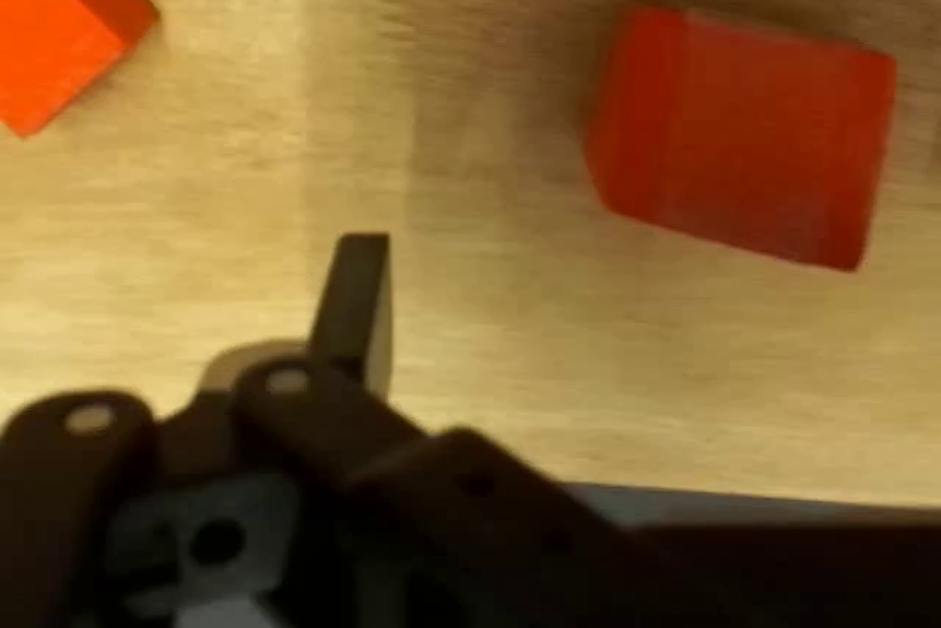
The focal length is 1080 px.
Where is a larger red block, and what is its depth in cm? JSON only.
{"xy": [740, 136], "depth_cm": 15.6}
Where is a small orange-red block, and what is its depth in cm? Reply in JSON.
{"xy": [13, 3], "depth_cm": 16.9}
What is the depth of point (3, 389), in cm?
23.2
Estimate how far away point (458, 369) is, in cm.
22.2
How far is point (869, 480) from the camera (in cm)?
23.1
